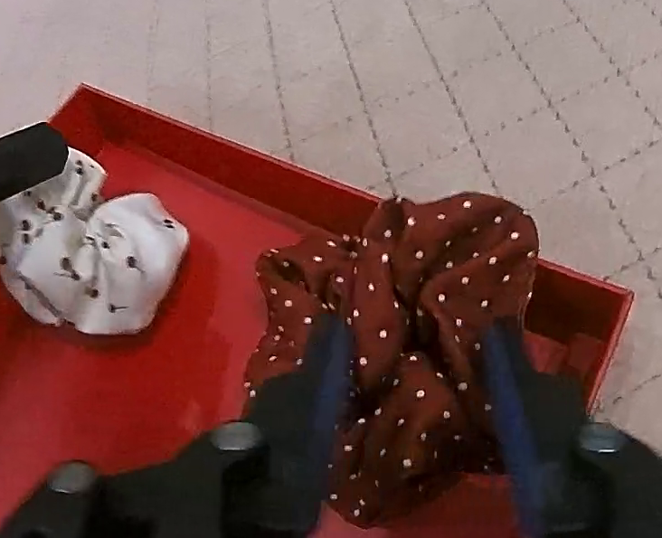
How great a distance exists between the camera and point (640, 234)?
15.8 centimetres

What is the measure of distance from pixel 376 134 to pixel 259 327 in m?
0.09

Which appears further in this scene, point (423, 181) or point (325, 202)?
point (423, 181)

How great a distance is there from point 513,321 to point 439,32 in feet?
0.52

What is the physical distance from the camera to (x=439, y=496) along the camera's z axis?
140 mm

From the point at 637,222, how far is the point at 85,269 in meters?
0.18

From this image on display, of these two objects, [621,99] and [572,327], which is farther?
[621,99]

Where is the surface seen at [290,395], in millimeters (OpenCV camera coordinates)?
(-8, 23, 98)

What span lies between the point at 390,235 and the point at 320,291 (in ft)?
0.10

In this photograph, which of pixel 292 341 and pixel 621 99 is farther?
pixel 621 99

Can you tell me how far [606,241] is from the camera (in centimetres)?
16.1

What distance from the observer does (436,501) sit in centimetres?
14.3

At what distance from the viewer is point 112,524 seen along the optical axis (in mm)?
74

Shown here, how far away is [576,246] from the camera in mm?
164

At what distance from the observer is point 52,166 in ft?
0.53

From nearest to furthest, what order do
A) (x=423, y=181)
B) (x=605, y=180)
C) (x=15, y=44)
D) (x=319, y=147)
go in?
(x=605, y=180) → (x=423, y=181) → (x=319, y=147) → (x=15, y=44)

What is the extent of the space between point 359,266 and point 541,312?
5.4 centimetres

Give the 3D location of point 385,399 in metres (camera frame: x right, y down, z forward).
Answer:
(0.012, 0.030, 0.126)

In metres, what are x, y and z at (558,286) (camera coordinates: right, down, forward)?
(0.057, 0.005, 0.133)

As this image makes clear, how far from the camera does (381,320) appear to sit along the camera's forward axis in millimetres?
127

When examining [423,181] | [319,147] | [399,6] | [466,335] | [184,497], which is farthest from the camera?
[399,6]

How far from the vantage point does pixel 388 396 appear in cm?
12.6

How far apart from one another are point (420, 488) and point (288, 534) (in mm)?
60
